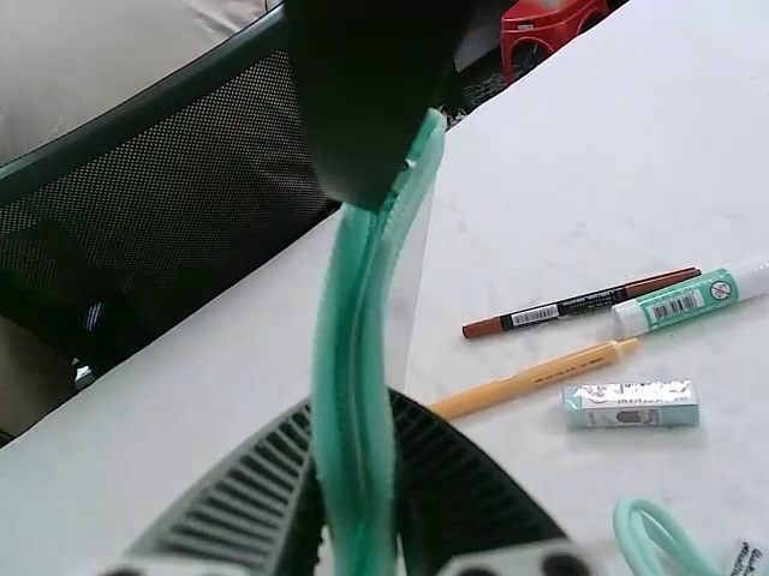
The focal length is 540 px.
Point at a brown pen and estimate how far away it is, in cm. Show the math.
Location: (577, 305)
Edges: (463, 334), (698, 275)
Apparent span = √((698 − 463)² + (334 − 275)²) = 242 px
Physical span ≈ 13.5 cm
Distance = focal length × physical span / apparent span = 540 × 13.5 / 242 = 30.1 cm
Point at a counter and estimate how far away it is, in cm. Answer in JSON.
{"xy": [625, 144], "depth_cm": 42.7}
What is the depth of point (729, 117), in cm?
39.9
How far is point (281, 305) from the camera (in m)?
0.451
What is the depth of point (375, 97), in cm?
8.6
